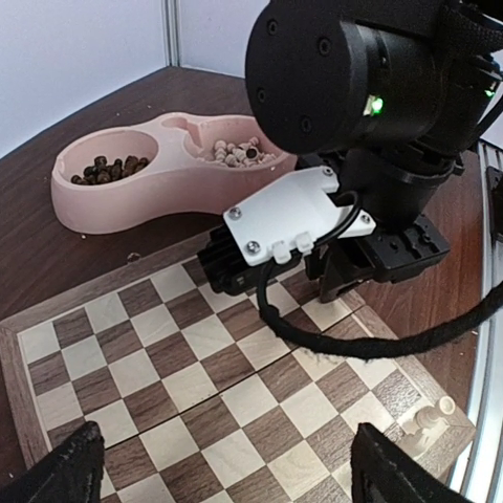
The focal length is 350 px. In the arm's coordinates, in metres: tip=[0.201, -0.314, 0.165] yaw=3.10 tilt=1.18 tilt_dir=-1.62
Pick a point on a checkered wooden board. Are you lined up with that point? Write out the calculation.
Checkered wooden board: pixel (212, 411)
Going straight down, the gripper lands at: (229, 491)
Error right in the image ≈ -0.011 m
Error up in the image ≈ 0.055 m
Image right, in the arm's axes = (cos(yaw), sin(yaw)) = (cos(3.10), sin(3.10)) = (-0.999, 0.042)
Image up, in the arm's axes = (-sin(yaw), cos(yaw)) = (-0.042, -0.999)
Move = error right × image right + error up × image up = -0.011 × (-0.999, 0.042) + 0.055 × (-0.042, -0.999) = (0.009, -0.055) m
Goal = tip + move = (0.201, -0.314) + (0.009, -0.055) = (0.210, -0.369) m
Length of the move = √(0.009² + (-0.055)²) = 0.056 m
Lined up (within 0.02 m)? 0.056 ≥ 0.02, so no
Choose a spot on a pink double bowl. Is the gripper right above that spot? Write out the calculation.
Pink double bowl: pixel (179, 182)
Going straight down, the gripper lands at: (229, 491)
Error right in the image ≈ -0.052 m
Error up in the image ≈ 0.288 m
Image right, in the arm's axes = (cos(yaw), sin(yaw)) = (cos(3.10), sin(3.10)) = (-0.999, 0.042)
Image up, in the arm's axes = (-sin(yaw), cos(yaw)) = (-0.042, -0.999)
Move = error right × image right + error up × image up = -0.052 × (-0.999, 0.042) + 0.288 × (-0.042, -0.999) = (0.040, -0.290) m
Goal = tip + move = (0.201, -0.314) + (0.040, -0.290) = (0.241, -0.604) m
Length of the move = √(0.040² + (-0.290)²) = 0.293 m
Lined up (within 0.02 m)? 0.293 ≥ 0.02, so no
